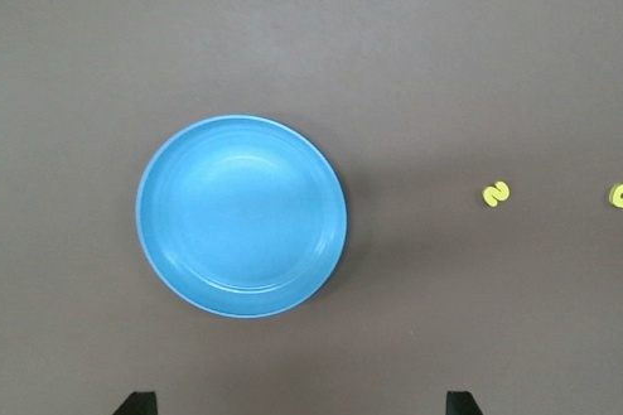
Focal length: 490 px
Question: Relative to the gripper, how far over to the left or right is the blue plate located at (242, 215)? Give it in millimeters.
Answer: left 80

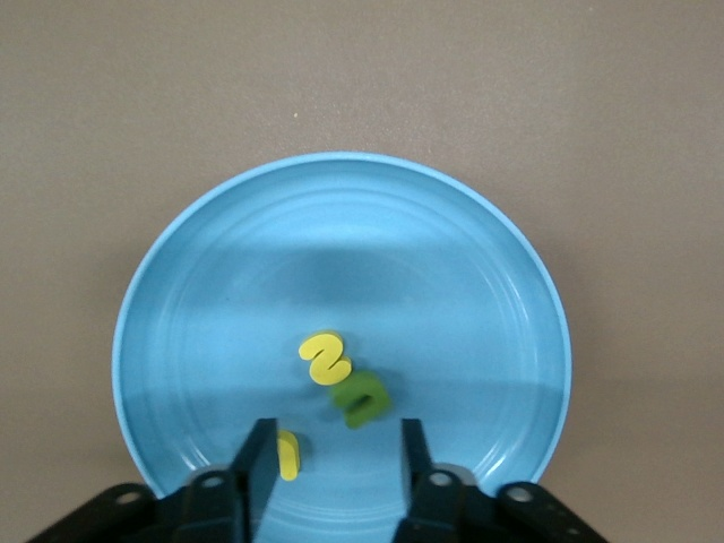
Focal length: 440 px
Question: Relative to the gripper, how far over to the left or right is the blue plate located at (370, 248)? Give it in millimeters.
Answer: right 12

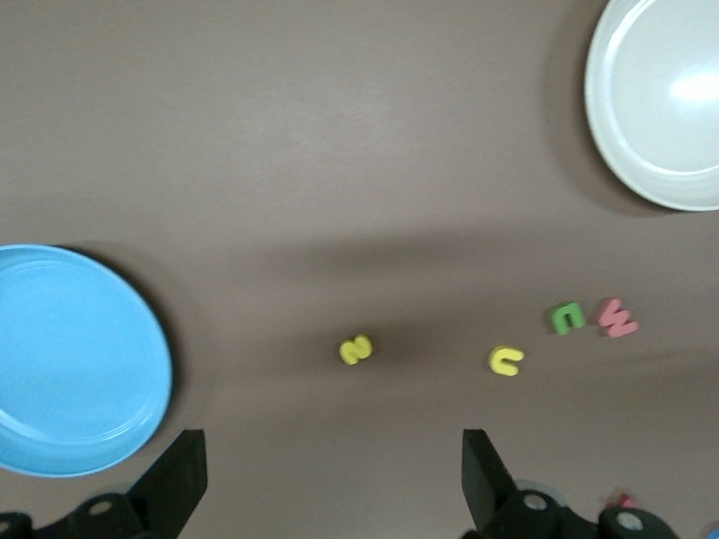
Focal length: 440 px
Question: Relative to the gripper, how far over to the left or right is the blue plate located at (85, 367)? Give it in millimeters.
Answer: left 224

